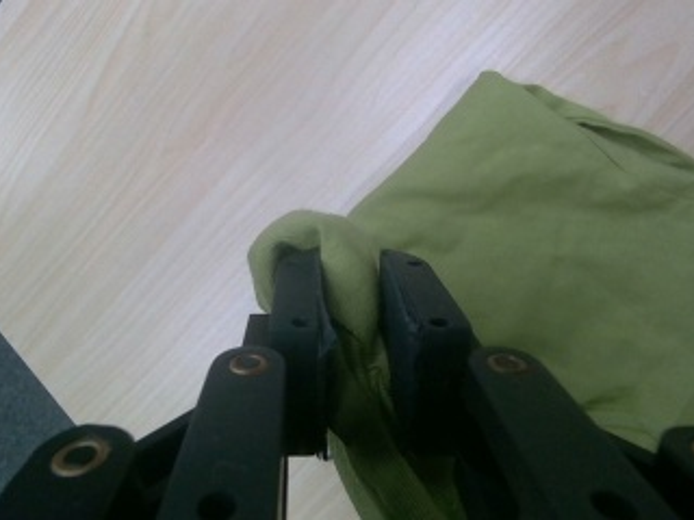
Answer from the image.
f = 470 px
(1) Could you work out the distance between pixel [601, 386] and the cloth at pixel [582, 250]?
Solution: Looks like 6.6cm.
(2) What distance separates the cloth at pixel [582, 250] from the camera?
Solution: 24.2cm.
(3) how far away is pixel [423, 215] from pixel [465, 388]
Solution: ~17.3cm
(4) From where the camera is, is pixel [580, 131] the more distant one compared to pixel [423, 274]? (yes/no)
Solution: yes
